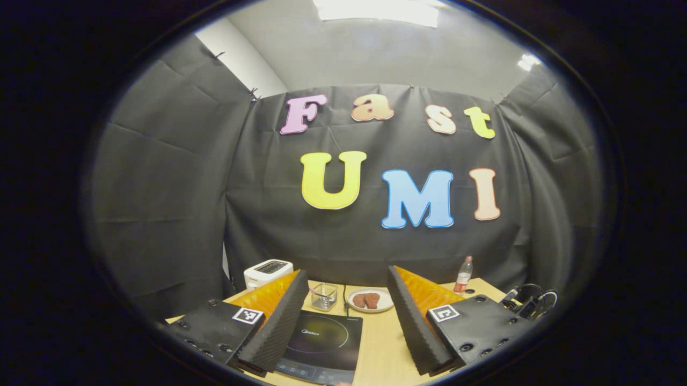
Looking at the white toaster @ (267, 271) and the point at (201, 198), the one further back is the point at (201, 198).
Straight-line distance, the point at (280, 291) to the point at (329, 291): 60.7 cm.
The point at (329, 291) has a depth from the camera of 59.5 cm.
From where the picture was taken, the point at (198, 182) is about 70.1 cm away.
Measured from the camera, the farther of the point at (280, 291) and the point at (206, 218) is the point at (206, 218).
